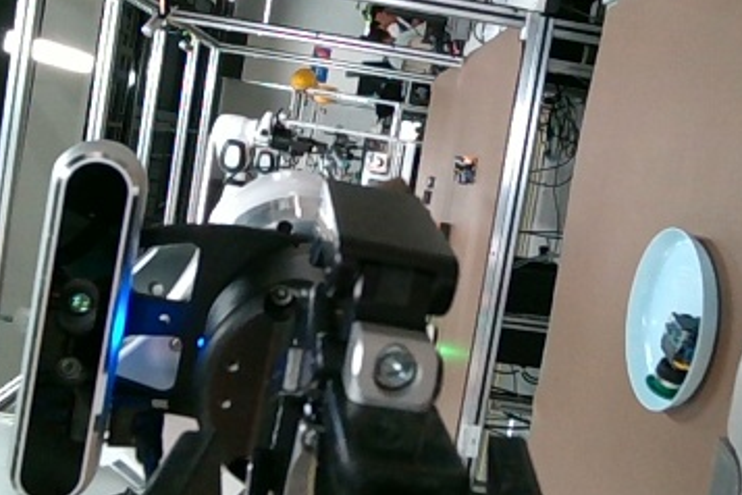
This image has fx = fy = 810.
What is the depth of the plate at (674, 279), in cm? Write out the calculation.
Physical size ≈ 17.6 cm
Edges: (672, 229), (672, 406)
Size in pixels = 406 - 229 = 177 px
Depth = focal length * physical size / size in pixels = 810 * 17.6 / 177 = 80.5 cm
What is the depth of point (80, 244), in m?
0.290
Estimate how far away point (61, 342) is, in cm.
29.1
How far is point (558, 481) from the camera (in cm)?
112.0
